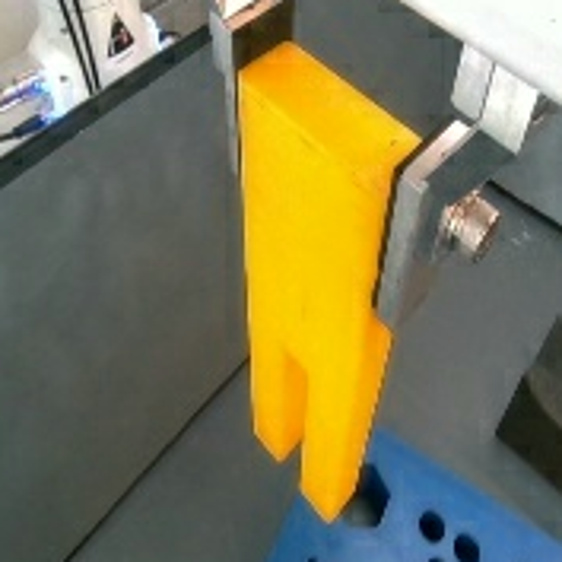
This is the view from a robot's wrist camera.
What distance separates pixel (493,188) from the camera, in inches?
Approximately 24.0 inches.
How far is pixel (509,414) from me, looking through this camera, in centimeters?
Looks like 41.9 centimeters.
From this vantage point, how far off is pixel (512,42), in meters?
0.072 meters.
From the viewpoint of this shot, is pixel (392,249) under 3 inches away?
no
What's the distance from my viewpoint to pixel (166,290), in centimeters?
About 44.8 centimeters.
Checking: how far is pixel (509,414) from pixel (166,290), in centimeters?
~31.1 centimeters
